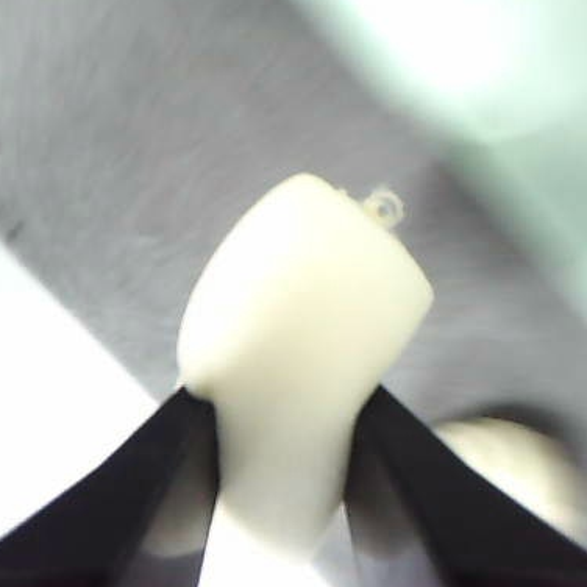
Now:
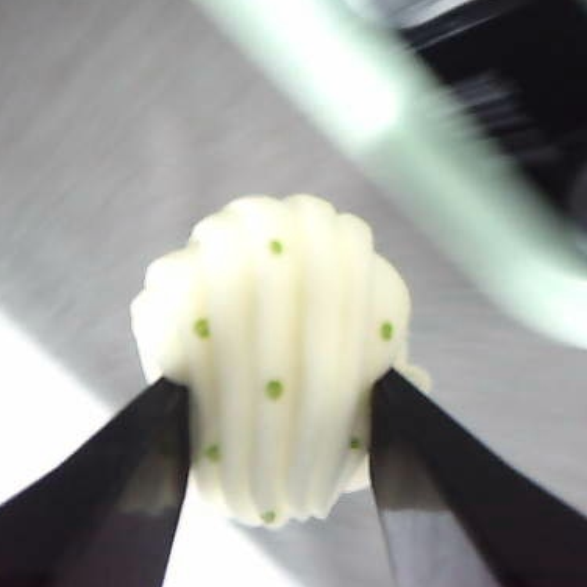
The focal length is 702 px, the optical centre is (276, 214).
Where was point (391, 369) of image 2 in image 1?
on the gripper
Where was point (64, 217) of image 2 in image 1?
hidden
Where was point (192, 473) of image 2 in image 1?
moved
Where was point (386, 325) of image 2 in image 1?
moved
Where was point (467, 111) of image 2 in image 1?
out of view
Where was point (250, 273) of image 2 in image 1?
moved
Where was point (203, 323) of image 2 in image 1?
moved
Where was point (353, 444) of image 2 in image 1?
moved
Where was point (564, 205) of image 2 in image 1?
out of view
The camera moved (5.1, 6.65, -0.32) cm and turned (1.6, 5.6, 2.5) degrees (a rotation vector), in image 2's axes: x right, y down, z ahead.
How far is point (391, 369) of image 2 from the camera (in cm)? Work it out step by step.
Match in image 1: it moves with the camera, so can't triangulate
Depth by eye ≈ 11.5 cm
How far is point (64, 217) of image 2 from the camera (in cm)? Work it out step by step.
Match in image 1: hidden, so can't triangulate
Depth by eye ≈ 25.3 cm
